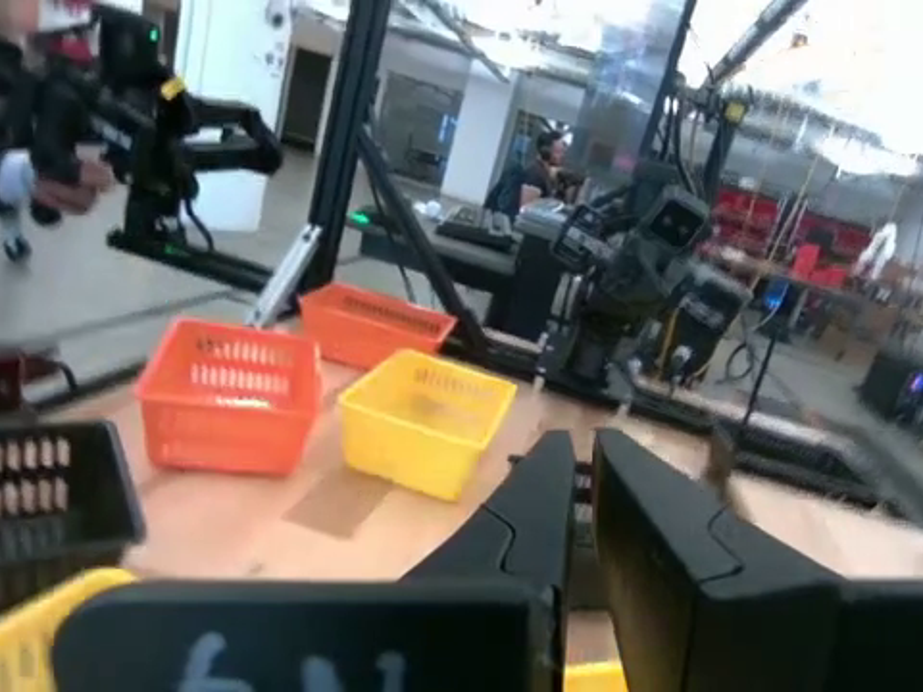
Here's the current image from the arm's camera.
what's the side-to-side gap from the fingers to the black basket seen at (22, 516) Left 0.285 m
How far to go forward till I'm level with the black basket? 0.181 m
